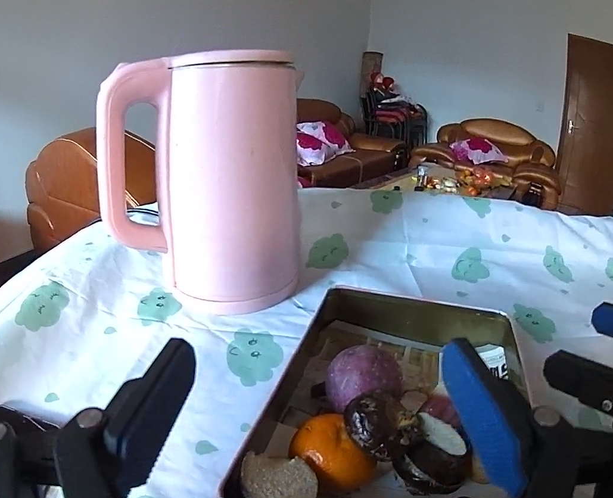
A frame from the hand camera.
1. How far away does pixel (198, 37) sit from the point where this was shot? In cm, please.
238 centimetres
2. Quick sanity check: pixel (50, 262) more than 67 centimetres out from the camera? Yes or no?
no
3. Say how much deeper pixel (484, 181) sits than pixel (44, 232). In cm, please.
44 centimetres
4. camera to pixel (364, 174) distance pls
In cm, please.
290 centimetres
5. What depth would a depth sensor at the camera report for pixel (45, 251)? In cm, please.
164 centimetres
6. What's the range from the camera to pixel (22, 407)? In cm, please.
19 centimetres
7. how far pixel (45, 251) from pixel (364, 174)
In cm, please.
237 centimetres
